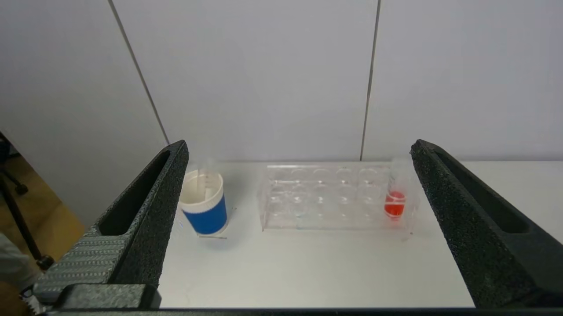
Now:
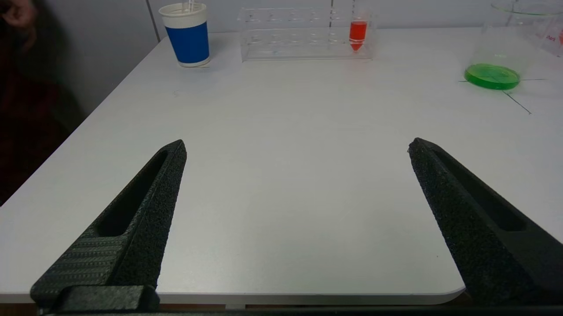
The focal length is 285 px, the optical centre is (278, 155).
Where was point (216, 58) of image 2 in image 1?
[234, 220]
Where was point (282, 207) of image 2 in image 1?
out of view
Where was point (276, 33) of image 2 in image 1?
[299, 202]
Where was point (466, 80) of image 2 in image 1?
hidden
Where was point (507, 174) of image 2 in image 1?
out of view
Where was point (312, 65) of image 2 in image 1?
[340, 246]
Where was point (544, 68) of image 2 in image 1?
out of view
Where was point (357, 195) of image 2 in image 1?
out of view
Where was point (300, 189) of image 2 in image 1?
out of view
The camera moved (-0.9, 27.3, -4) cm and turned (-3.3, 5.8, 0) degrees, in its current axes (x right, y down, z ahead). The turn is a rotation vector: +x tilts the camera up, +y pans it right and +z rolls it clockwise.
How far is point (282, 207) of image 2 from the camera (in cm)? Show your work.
Match in image 1: out of view, so can't triangulate
Depth ~ 26.6 cm
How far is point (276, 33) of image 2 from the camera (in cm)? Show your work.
Match in image 1: (299, 202)
Lens distortion: small
Without the rotation = (299, 202) rotated by (3.3, -5.8, 0) degrees = (270, 185)
Shift in y = 185 - 33 = 152 px
Pixels from centre = 185 - 155 = 30 px
Depth = (focal length * move down - pixels from centre * move ahead) / shift = (285 * 27.3 - 30 * (-4)) / 152 = (7780.5 - (-120)) / 152 = 7900.5 / 152 = 52.0 cm
